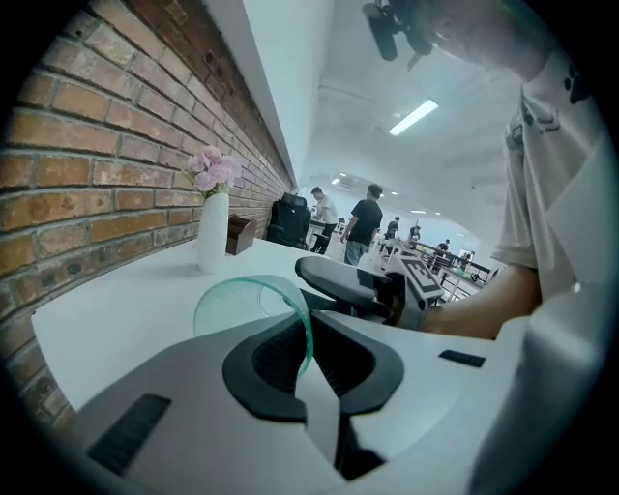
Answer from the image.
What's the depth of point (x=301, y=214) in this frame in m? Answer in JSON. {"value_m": 1.82}
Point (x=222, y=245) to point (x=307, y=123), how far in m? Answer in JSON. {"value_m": 2.00}
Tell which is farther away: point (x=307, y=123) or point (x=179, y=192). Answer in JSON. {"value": "point (x=307, y=123)"}
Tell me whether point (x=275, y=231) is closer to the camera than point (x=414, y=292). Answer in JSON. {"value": false}
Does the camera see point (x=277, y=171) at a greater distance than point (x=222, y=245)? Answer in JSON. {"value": true}
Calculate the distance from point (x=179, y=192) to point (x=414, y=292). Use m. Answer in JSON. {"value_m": 0.60}
